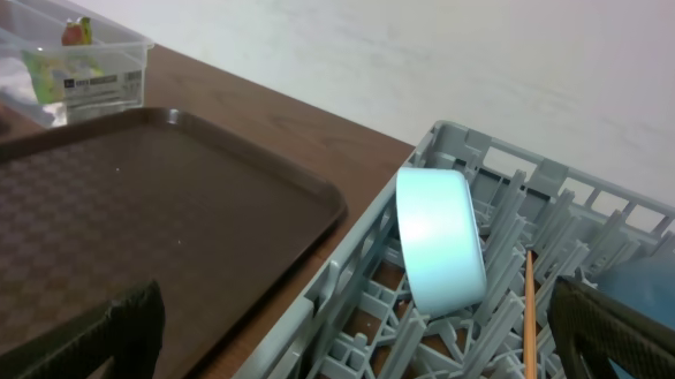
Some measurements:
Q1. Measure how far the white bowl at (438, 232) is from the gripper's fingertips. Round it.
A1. Around 0.16 m, I'd say.

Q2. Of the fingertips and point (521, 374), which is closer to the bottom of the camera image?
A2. Point (521, 374) is nearer the bottom of the camera image than the fingertips.

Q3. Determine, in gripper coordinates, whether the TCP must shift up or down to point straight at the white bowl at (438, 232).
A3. Move the gripper down.

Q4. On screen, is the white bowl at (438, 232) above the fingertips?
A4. Yes.

